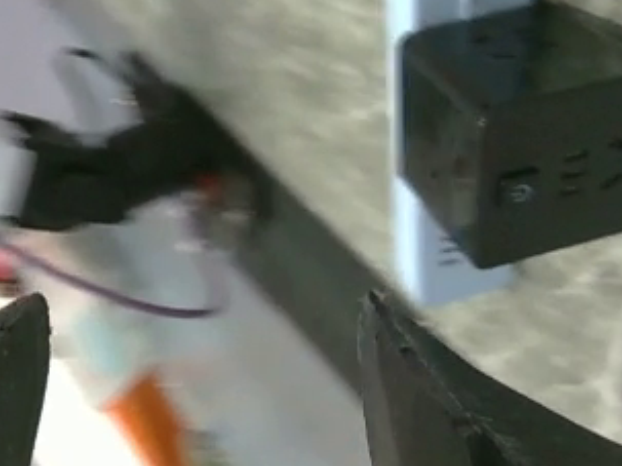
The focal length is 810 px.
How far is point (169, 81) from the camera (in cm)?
62.0
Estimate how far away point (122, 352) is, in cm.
105.4
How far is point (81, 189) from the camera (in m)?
0.544
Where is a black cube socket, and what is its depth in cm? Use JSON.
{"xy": [530, 105], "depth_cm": 22.4}
